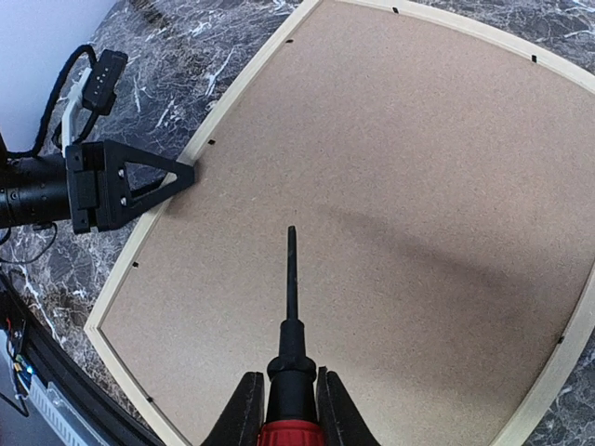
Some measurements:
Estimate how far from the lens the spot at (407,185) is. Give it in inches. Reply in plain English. The depth of the spot at (407,185) is 7.8 inches.
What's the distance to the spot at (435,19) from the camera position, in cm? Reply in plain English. The estimated depth of the spot at (435,19) from the camera is 21.9 centimeters.
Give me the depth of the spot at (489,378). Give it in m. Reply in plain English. Seen from the camera, the spot at (489,378) lies at a depth of 0.149 meters.
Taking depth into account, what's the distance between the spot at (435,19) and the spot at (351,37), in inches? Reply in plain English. The Euclidean distance from the spot at (435,19) to the spot at (351,37) measures 3.1 inches.
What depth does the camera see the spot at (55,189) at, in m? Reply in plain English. From the viewpoint of this photo, the spot at (55,189) is 0.197 meters away.
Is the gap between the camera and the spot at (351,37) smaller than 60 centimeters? yes
